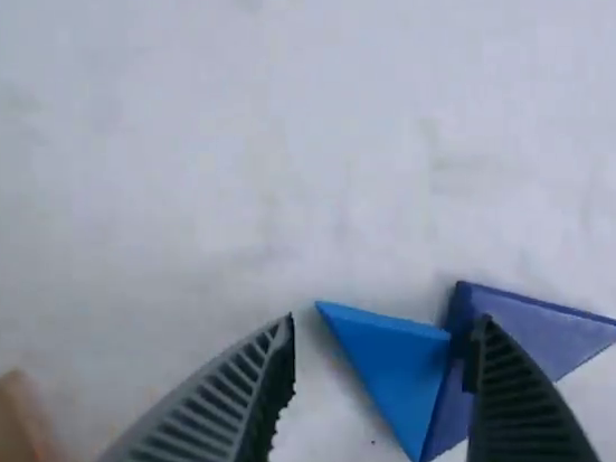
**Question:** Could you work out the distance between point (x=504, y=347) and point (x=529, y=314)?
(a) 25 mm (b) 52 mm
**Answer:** (a) 25 mm

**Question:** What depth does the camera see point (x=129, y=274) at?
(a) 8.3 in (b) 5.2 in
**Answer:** (b) 5.2 in

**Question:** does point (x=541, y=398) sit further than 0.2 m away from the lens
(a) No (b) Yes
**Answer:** (a) No

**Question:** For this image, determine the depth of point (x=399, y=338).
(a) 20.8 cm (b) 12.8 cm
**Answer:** (b) 12.8 cm

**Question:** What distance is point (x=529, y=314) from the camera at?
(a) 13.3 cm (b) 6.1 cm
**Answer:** (a) 13.3 cm

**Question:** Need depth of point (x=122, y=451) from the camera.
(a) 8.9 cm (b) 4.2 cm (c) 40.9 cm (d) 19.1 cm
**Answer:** (a) 8.9 cm

